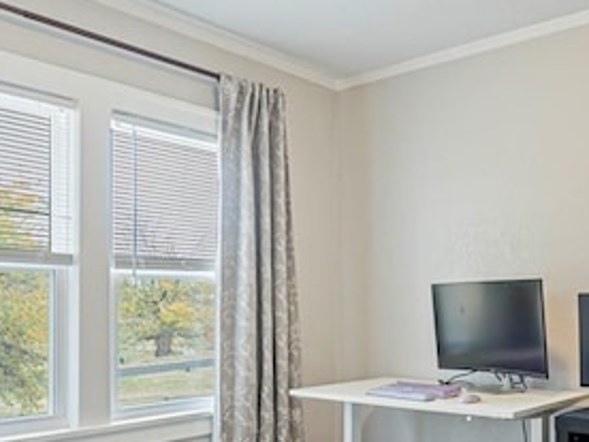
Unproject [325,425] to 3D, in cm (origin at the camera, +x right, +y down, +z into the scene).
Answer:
(18, 122, 401)

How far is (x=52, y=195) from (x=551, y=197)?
2.24 m

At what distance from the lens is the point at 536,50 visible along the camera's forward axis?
335 centimetres

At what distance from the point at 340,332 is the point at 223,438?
105 cm

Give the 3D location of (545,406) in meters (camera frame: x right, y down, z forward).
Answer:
(1.01, 0.74, 2.57)

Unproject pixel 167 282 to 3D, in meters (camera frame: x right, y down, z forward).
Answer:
(-0.60, 0.32, 3.52)

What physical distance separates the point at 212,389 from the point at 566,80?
235cm

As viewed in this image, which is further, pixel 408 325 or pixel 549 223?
pixel 408 325

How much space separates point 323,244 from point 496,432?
1.52 meters

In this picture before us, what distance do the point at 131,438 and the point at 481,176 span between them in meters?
2.13

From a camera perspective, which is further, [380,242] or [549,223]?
[380,242]

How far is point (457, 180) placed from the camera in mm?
3633

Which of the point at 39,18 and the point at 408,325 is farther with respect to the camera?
the point at 408,325

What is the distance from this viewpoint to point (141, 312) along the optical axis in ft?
11.2

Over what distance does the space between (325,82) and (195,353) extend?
1789mm

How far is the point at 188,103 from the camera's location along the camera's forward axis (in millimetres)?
3612

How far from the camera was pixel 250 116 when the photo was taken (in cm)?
372

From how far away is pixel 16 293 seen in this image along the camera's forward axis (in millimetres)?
3052

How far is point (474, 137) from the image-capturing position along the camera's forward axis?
11.7ft

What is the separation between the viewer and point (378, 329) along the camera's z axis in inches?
157

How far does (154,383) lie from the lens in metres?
3.43
